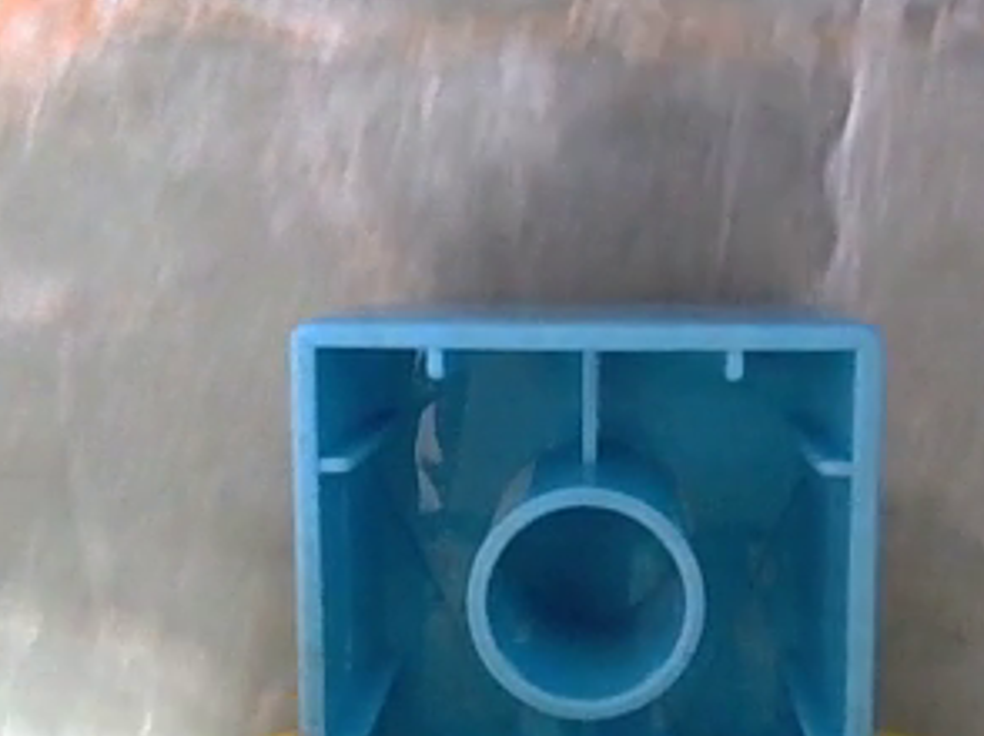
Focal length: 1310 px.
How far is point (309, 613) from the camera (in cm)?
7.2
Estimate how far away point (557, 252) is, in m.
0.094
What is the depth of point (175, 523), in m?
0.097
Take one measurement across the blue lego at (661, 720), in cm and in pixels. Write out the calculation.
True size: about 3.1 cm
Edges: (302, 720), (871, 720)
Size in the image = 871 - 302 = 569 px
